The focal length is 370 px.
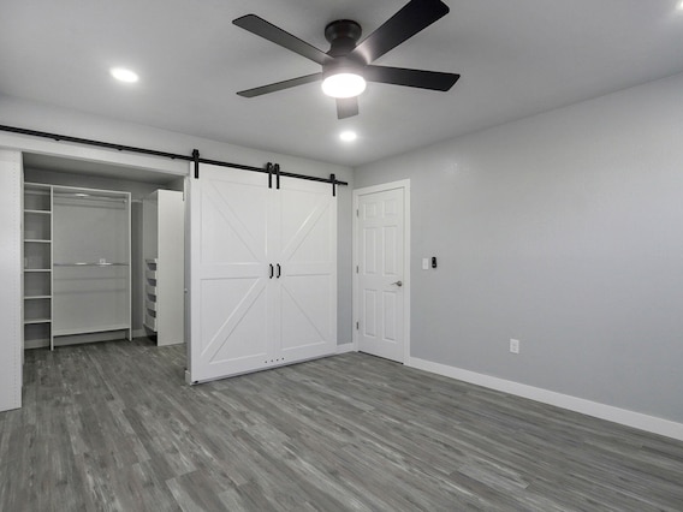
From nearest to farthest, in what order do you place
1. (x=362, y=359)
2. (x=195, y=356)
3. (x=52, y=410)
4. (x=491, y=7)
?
1. (x=491, y=7)
2. (x=52, y=410)
3. (x=195, y=356)
4. (x=362, y=359)

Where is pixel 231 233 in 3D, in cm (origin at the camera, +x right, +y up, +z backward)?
(-125, 25, -413)

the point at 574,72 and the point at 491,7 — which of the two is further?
the point at 574,72

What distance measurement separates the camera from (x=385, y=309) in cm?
493

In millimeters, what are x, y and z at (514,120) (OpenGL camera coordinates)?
(1652, 1301, -3644)

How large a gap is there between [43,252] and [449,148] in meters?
5.89

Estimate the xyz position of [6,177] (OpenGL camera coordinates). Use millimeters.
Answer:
(-2812, 661, -2979)

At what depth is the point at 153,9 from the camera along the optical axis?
192 cm

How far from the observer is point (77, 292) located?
5.60m

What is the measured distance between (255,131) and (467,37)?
2249 millimetres

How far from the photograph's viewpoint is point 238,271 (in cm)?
418

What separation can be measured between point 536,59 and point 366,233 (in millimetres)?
3004

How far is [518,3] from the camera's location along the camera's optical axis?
196cm

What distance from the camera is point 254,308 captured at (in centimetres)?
431

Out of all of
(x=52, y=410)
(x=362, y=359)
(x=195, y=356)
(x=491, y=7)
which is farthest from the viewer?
(x=362, y=359)

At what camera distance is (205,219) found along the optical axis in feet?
12.9

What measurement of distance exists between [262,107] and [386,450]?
9.43ft

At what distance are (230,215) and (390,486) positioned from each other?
3.06 meters

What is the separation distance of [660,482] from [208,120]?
427 centimetres

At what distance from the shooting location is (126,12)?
1.94 meters

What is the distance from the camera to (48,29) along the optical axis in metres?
2.07

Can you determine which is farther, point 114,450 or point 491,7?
point 114,450

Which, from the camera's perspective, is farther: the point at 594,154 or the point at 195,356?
the point at 195,356
